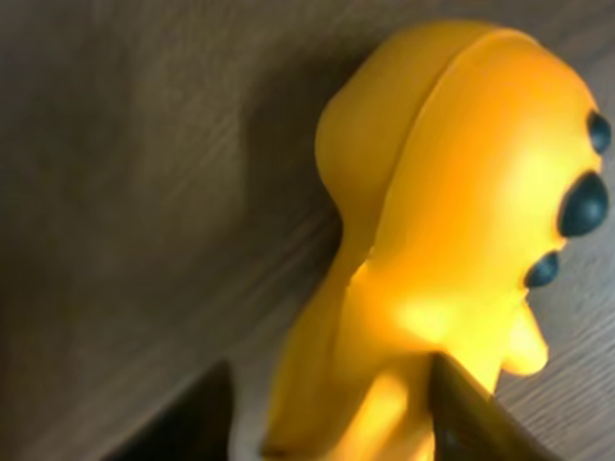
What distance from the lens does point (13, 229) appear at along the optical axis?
0.178m

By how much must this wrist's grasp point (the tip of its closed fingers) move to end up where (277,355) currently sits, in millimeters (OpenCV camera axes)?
(-14, 14, 65)

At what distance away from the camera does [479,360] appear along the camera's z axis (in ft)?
0.302

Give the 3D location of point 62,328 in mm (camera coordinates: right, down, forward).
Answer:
(-104, 42, 179)

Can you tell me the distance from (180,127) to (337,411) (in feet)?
0.387

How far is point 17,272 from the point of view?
180mm

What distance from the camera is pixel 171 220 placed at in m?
0.163

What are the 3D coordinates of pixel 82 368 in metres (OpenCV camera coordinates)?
(-0.096, 0.059, 0.179)

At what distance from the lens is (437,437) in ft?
0.277

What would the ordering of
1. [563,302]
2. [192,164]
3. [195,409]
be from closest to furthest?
[195,409] < [563,302] < [192,164]

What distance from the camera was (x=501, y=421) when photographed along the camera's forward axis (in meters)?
0.064

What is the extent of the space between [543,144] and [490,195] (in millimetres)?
15

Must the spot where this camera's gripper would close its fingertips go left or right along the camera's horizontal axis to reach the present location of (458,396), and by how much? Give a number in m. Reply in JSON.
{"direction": "right", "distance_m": 0.024}

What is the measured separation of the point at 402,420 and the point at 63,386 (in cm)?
16.1

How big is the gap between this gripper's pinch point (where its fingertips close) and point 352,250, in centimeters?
3.1

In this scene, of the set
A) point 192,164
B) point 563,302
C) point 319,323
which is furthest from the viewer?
point 192,164

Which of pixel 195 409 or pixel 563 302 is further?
pixel 563 302

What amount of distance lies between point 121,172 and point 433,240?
0.428ft

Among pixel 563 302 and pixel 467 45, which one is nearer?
pixel 467 45

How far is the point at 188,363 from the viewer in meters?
0.169

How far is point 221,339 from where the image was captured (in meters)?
0.164

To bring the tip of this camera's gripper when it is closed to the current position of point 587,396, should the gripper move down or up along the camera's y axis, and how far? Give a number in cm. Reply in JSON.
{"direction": "down", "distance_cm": 2.3}

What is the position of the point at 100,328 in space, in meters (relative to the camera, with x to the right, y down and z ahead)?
(-0.086, 0.041, 0.175)

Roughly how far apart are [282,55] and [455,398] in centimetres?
12.3

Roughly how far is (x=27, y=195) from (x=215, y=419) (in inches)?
5.73

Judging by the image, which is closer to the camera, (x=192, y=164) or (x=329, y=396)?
(x=329, y=396)

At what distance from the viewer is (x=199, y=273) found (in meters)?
0.163
